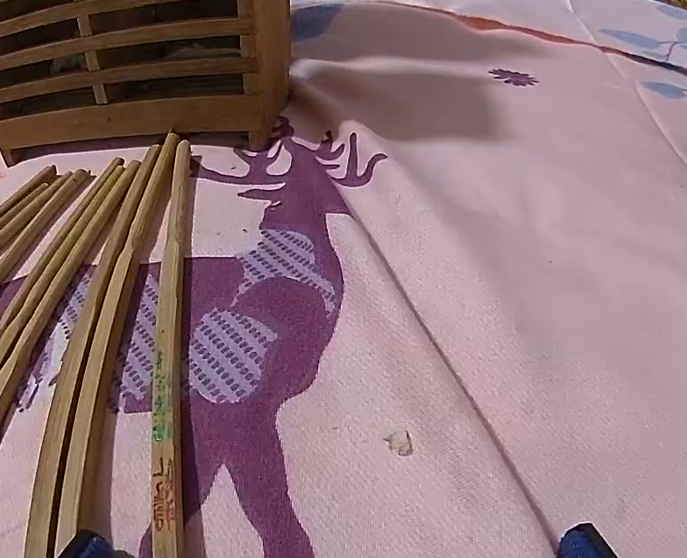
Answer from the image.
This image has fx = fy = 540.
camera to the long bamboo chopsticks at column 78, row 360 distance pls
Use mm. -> 135 millimetres
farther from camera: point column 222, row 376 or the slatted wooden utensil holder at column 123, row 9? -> The slatted wooden utensil holder at column 123, row 9
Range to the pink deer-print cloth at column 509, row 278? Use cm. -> 15.5 centimetres
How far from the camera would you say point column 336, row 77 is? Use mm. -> 264 millimetres
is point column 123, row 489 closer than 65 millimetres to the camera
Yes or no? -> No
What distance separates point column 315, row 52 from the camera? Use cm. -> 29.2 centimetres
